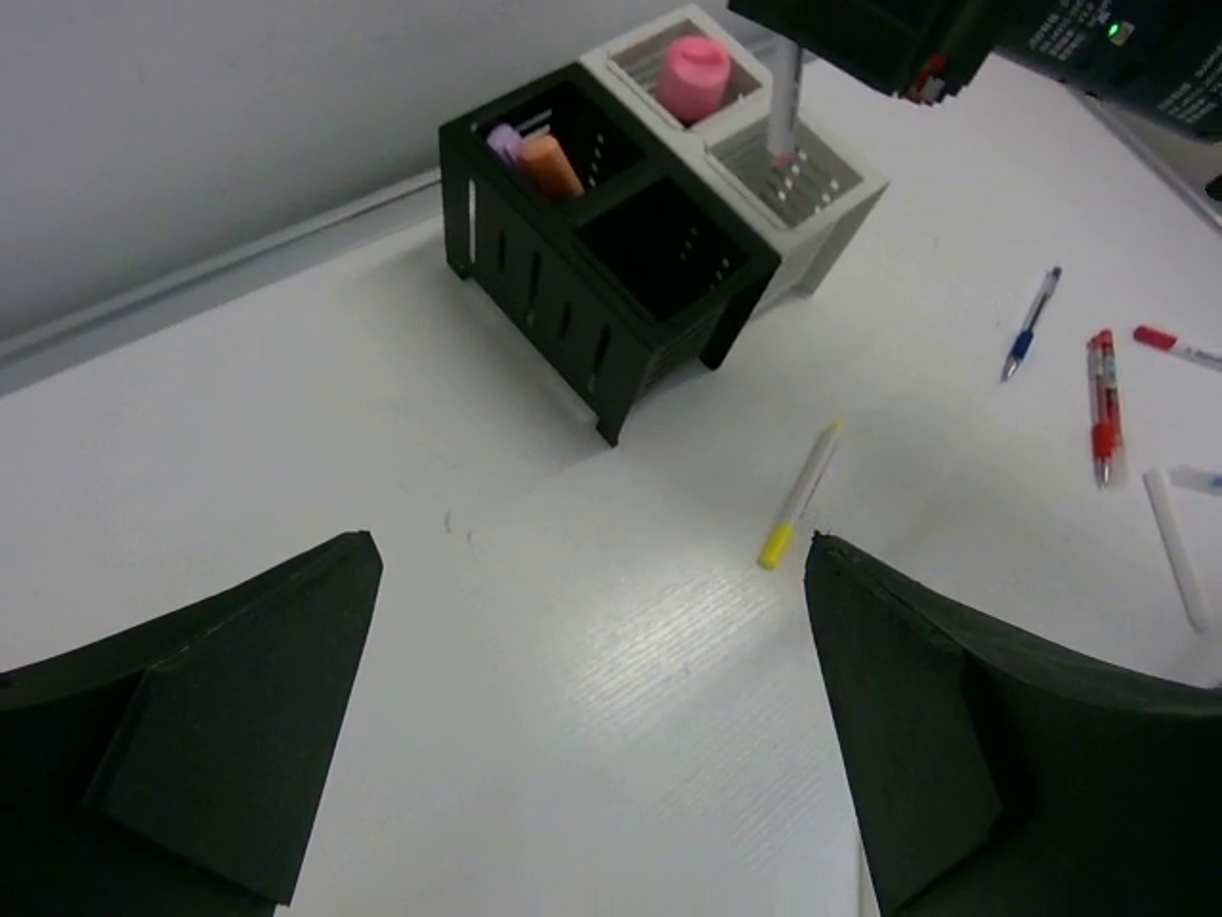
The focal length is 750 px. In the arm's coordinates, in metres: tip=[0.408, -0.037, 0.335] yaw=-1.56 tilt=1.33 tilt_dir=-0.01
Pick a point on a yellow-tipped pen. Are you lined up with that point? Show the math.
Yellow-tipped pen: pixel (799, 493)
Where the gripper would land if lowered vertically: (547, 735)
Gap right in the image: about 0.171 m
Gap up in the image: about 0.160 m
Image right, in the arm's axes = (cos(yaw), sin(yaw)) = (cos(-1.56), sin(-1.56)) = (0.011, -1.000)
Image up, in the arm's axes = (-sin(yaw), cos(yaw)) = (1.000, 0.011)
Move = gap right * image right + gap up * image up = 0.171 * (0.011, -1.000) + 0.160 * (1.000, 0.011) = (0.162, -0.169) m
Goal = tip + move = (0.408, -0.037) + (0.162, -0.169) = (0.570, -0.206) m
Distance to move = sqrt(0.162^2 + (-0.169)^2) = 0.234 m
Lined up (within 0.02 m)? 0.234 >= 0.02, so no
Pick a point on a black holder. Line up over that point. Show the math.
Black holder: pixel (573, 306)
Where the gripper would land if lowered vertically: (547, 735)
Gap right in the image: about 0.005 m
Gap up in the image: about 0.223 m
Image right, in the arm's axes = (cos(yaw), sin(yaw)) = (cos(-1.56), sin(-1.56)) = (0.011, -1.000)
Image up, in the arm's axes = (-sin(yaw), cos(yaw)) = (1.000, 0.011)
Move = gap right * image right + gap up * image up = 0.005 * (0.011, -1.000) + 0.223 * (1.000, 0.011) = (0.223, -0.003) m
Goal = tip + move = (0.408, -0.037) + (0.223, -0.003) = (0.631, -0.040) m
Distance to move = sqrt(0.223^2 + (-0.003)^2) = 0.223 m
Lined up to begin with (within 0.02 m)? 0.223 >= 0.02, so no
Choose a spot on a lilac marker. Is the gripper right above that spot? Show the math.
Lilac marker: pixel (505, 140)
Where the gripper would land if lowered vertically: (547, 735)
Gap right in the image: about -0.039 m
Gap up in the image: about 0.314 m
Image right, in the arm's axes = (cos(yaw), sin(yaw)) = (cos(-1.56), sin(-1.56)) = (0.011, -1.000)
Image up, in the arm's axes = (-sin(yaw), cos(yaw)) = (1.000, 0.011)
Move = gap right * image right + gap up * image up = -0.039 * (0.011, -1.000) + 0.314 * (1.000, 0.011) = (0.314, 0.042) m
Goal = tip + move = (0.408, -0.037) + (0.314, 0.042) = (0.722, 0.005) m
Distance to move = sqrt(0.314^2 + 0.042^2) = 0.317 m
Lined up (within 0.02 m)? 0.317 >= 0.02, so no
